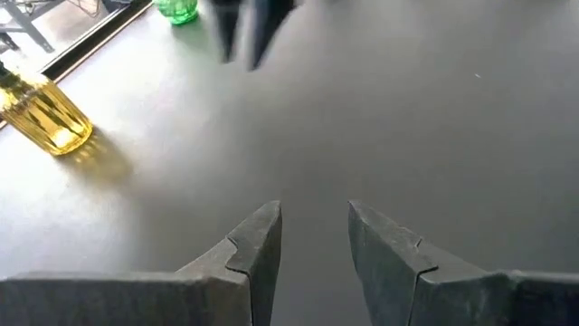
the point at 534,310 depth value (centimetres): 3.5
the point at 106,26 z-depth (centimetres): 56.7
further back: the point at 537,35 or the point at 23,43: point at 23,43
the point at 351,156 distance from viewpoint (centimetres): 27.0
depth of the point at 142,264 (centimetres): 24.2
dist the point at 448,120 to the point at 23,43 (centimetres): 429.7
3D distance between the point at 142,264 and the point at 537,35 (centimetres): 47.1
